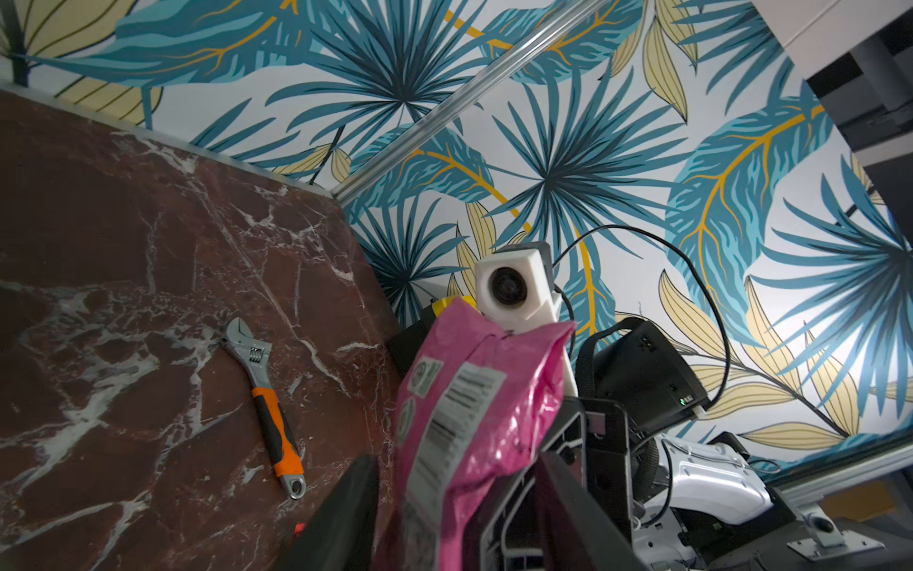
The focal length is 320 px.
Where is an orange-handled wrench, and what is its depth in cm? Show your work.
Location: (269, 410)
Edges: (236, 318), (306, 490)
Size in the image = sqrt((306 - 236)^2 + (490 - 318)^2) = 186 px
Actual size ≈ 20.1 cm
Distance from the camera = focal length * actual size / size in the image = 320 * 20.1 / 186 = 34.6 cm
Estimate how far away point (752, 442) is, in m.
0.66
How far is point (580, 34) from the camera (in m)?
0.70
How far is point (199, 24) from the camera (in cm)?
36.6
